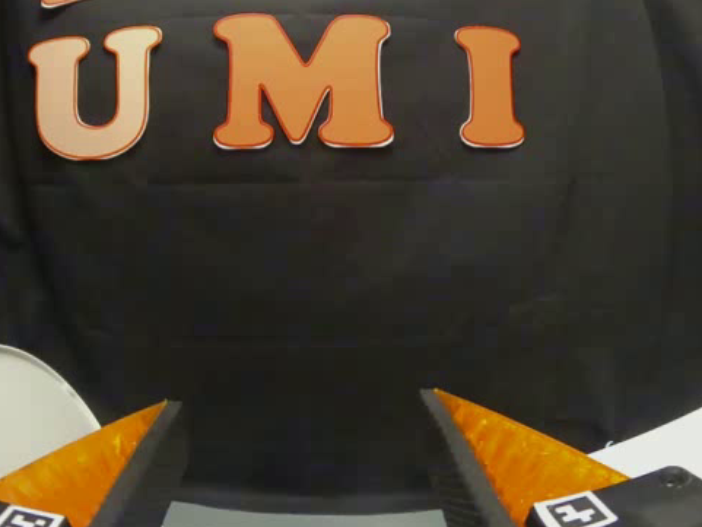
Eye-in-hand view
Range to pixel [362, 145]?
A) 465.5 centimeters B) 220.9 centimeters C) 980.8 centimeters D) 104.8 centimeters
D) 104.8 centimeters
Range to pixel [215, 167]?
A) 49.0 centimeters B) 101.7 centimeters C) 211.1 centimeters
B) 101.7 centimeters
Range to pixel [247, 298]?
A) 110.7 centimeters B) 210.0 centimeters
A) 110.7 centimeters
